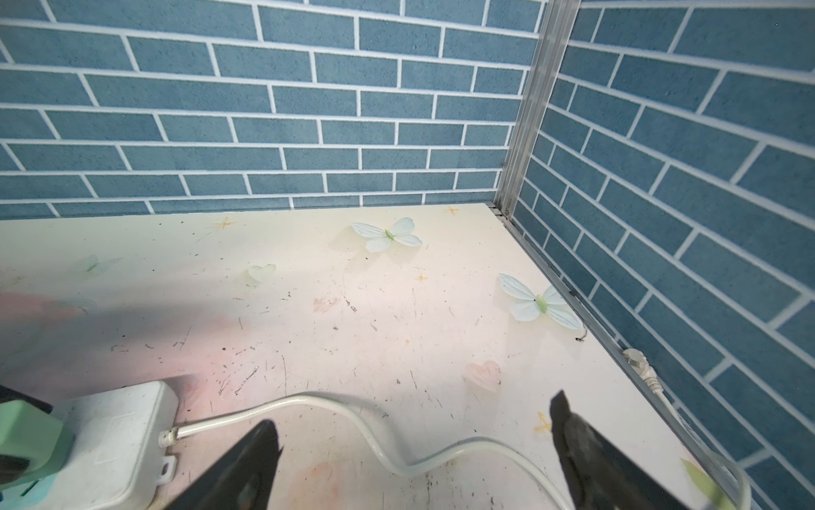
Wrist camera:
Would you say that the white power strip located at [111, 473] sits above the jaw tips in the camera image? No.
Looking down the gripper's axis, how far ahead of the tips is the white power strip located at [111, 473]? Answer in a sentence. The forward offset of the white power strip located at [111, 473] from the gripper's fingertips along the approach axis is 0.047 metres.
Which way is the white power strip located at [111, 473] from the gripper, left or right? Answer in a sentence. Aligning the TCP with the white power strip located at [111, 473] requires a shift to the left.
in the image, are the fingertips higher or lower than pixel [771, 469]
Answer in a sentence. In the image, the fingertips appear higher than pixel [771, 469].
